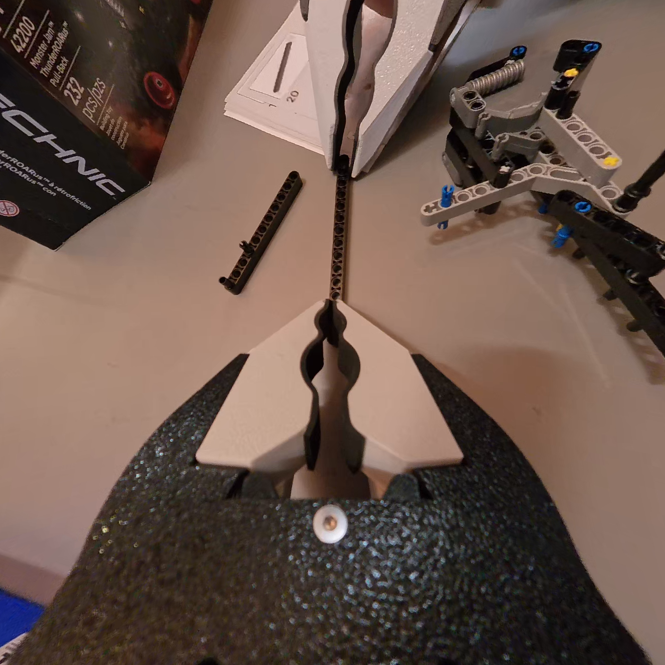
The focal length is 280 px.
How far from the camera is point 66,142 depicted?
0.540 ft

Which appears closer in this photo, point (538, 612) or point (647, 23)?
point (538, 612)

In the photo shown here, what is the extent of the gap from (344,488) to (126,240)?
0.720 feet

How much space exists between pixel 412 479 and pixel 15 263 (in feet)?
1.038

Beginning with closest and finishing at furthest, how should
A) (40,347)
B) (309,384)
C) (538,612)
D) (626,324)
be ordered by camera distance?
(538,612)
(309,384)
(626,324)
(40,347)

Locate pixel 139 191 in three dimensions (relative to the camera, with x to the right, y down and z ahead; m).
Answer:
(-0.144, -0.105, 0.208)

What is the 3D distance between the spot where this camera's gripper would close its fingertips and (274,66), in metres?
0.198

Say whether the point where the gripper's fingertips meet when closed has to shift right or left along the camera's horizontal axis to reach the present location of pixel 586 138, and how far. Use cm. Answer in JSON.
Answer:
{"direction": "right", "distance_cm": 10.6}

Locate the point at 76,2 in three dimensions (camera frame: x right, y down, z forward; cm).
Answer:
(-13.7, -17.7, 14.9)

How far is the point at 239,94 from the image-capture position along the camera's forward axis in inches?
8.29

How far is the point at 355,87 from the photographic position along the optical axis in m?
0.192

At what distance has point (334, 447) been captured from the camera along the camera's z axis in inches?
5.69

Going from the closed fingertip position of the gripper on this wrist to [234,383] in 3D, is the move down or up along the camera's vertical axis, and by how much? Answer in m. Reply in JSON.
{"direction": "down", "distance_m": 0.030}

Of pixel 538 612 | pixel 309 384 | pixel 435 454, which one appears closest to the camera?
pixel 538 612

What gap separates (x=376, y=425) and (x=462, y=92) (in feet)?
0.511

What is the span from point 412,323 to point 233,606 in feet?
0.434

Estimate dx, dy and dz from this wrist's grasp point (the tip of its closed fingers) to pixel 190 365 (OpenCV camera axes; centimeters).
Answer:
(-8.7, 3.4, 1.7)

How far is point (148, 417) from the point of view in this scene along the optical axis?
16.8 cm

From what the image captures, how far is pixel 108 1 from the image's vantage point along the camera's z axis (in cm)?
16.4

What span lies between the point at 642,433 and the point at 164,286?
0.266 meters

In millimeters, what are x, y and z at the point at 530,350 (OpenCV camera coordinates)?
(97, 9, 137)

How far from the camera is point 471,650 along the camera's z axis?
3.8 centimetres

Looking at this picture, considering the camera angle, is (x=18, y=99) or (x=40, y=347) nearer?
(x=18, y=99)

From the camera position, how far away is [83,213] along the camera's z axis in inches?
7.93

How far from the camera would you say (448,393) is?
0.082 metres

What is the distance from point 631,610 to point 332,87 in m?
0.268
